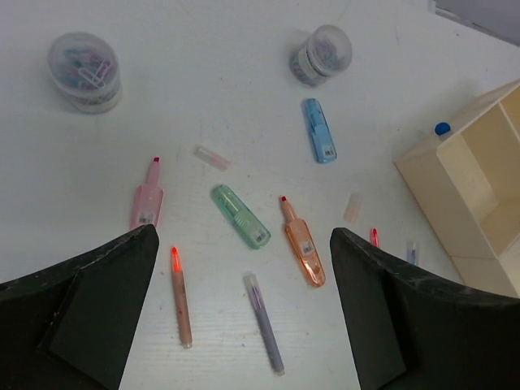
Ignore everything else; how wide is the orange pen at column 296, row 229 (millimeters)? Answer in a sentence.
To fit around the orange pen at column 296, row 229, the fingers should spread 26 millimeters.

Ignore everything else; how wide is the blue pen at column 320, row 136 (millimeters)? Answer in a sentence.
To fit around the blue pen at column 320, row 136, the fingers should spread 26 millimeters.

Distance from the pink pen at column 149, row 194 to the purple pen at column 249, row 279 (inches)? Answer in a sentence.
Measured in 3D, the distance from the purple pen at column 249, row 279 to the pink pen at column 149, row 194 is 5.8 inches.

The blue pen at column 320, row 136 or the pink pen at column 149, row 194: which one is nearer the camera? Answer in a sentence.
Of the blue pen at column 320, row 136 and the pink pen at column 149, row 194, the lower depth value goes to the pink pen.

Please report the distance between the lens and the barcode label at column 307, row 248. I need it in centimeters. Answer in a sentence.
The estimated depth of the barcode label at column 307, row 248 from the camera is 38.4 centimeters.

